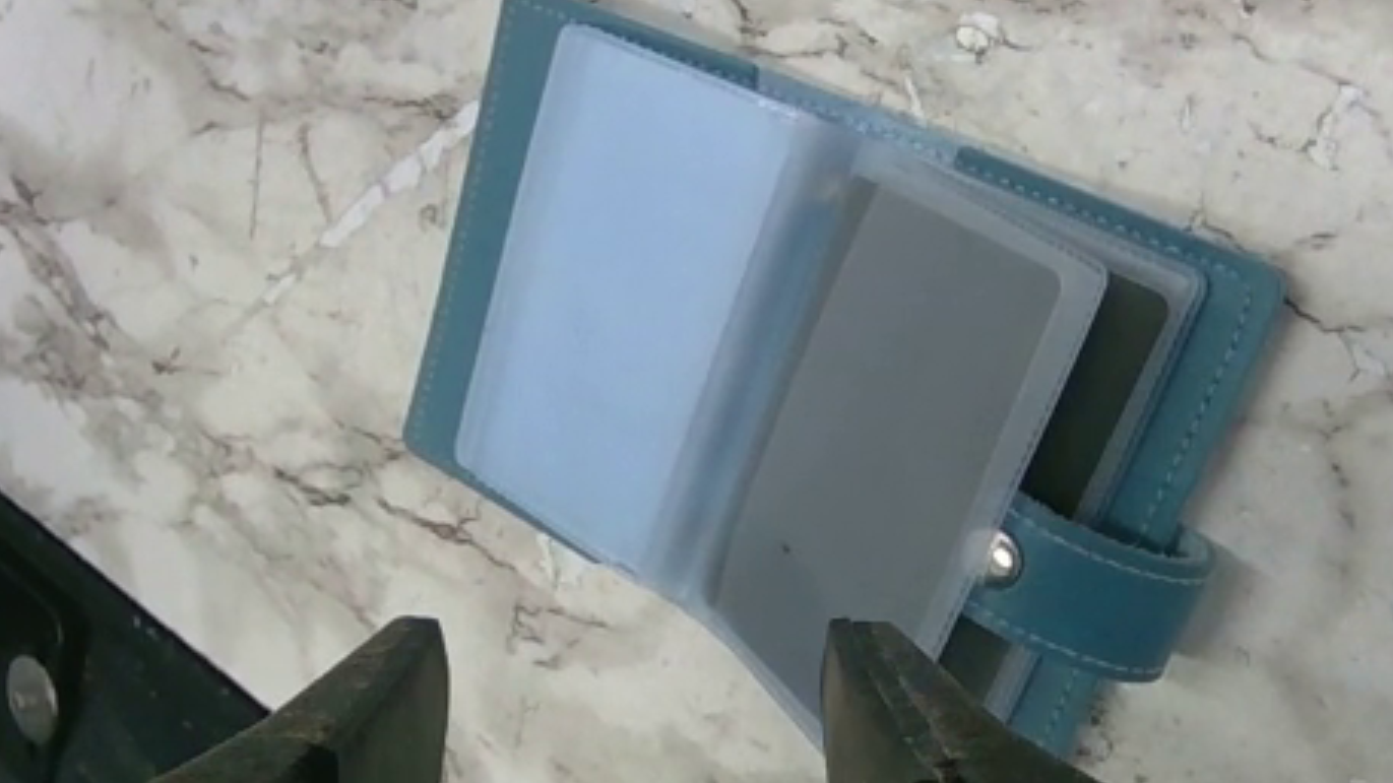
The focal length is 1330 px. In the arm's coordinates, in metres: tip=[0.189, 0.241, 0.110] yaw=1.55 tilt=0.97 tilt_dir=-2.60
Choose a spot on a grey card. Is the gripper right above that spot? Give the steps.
Grey card: at (925, 412)
Where the gripper would land: (922, 563)
Offset right in the image ~ -0.004 m
Offset up in the image ~ 0.023 m
Image right, in the arm's axes = (cos(yaw), sin(yaw)) = (cos(1.55), sin(1.55)) = (0.021, 1.000)
Image up, in the arm's axes = (-sin(yaw), cos(yaw)) = (-1.000, 0.021)
Move = offset right * image right + offset up * image up = -0.004 * (0.021, 1.000) + 0.023 * (-1.000, 0.021) = (-0.023, -0.004) m
New position = tip + move = (0.189, 0.241) + (-0.023, -0.004) = (0.166, 0.237) m
Length of the move = sqrt((-0.023)**2 + (-0.004)**2) = 0.023 m
Lined up (within 0.02 m)? 0.023 >= 0.02, so no
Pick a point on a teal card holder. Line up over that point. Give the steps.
Teal card holder: at (507, 138)
Where the gripper would land: (922, 563)
Offset right in the image ~ -0.100 m
Offset up in the image ~ 0.075 m
Image right, in the arm's axes = (cos(yaw), sin(yaw)) = (cos(1.55), sin(1.55)) = (0.021, 1.000)
Image up, in the arm's axes = (-sin(yaw), cos(yaw)) = (-1.000, 0.021)
Move = offset right * image right + offset up * image up = -0.100 * (0.021, 1.000) + 0.075 * (-1.000, 0.021) = (-0.077, -0.098) m
New position = tip + move = (0.189, 0.241) + (-0.077, -0.098) = (0.112, 0.143) m
Length of the move = sqrt((-0.077)**2 + (-0.098)**2) = 0.125 m
Lined up before moving (within 0.02 m)? 0.125 >= 0.02, so no
